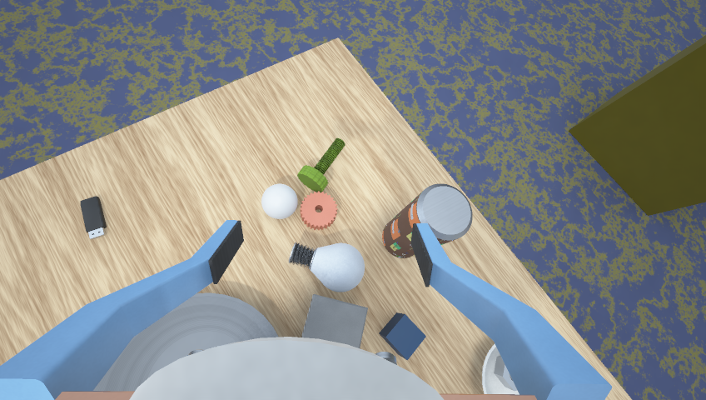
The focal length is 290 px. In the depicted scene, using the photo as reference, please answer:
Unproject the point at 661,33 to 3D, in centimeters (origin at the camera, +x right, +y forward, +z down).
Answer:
(191.0, 178.5, -102.9)

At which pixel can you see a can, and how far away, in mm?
(434, 211), 253 mm

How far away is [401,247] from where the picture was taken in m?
0.322

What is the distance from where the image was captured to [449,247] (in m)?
0.387

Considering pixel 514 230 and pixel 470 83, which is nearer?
pixel 514 230

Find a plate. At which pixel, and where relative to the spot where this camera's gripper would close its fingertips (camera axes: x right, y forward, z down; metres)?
[185, 336], offset (-0.166, 0.168, 0.129)

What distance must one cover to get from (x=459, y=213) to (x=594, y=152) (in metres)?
1.547

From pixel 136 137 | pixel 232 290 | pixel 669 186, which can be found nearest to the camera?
pixel 232 290

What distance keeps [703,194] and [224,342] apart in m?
1.720

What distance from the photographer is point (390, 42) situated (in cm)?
142.6

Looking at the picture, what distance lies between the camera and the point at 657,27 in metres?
1.797

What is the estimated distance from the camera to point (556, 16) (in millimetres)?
1685

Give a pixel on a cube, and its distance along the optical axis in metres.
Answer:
(402,335), 0.313 metres

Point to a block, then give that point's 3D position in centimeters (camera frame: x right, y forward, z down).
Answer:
[335,321], at (-1.8, 28.4, 11.9)

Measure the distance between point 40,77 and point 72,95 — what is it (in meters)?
0.146

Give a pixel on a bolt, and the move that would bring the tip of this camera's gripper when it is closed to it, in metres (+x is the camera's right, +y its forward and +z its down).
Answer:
(315, 175), offset (-0.033, 0.213, -0.045)

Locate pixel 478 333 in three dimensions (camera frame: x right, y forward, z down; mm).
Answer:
(155, 357, 166)

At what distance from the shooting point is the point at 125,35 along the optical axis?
1215mm

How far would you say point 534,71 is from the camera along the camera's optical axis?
1514 mm

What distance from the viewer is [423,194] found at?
0.259m

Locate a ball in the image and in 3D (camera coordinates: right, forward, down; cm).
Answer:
[279,201], at (-8.4, 32.9, 0.1)

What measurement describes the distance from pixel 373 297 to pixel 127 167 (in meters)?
0.343

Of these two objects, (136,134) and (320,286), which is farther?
(136,134)
